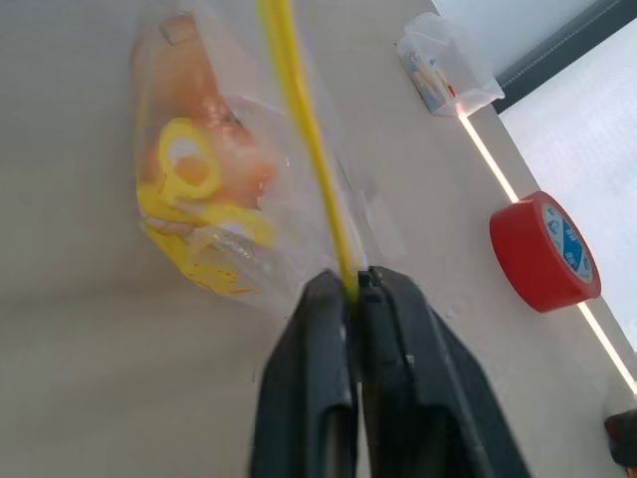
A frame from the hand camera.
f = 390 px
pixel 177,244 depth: 14.1 cm
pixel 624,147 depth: 63.0 cm
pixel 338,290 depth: 8.0 cm
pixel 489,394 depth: 6.2 cm
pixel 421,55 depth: 40.8 cm
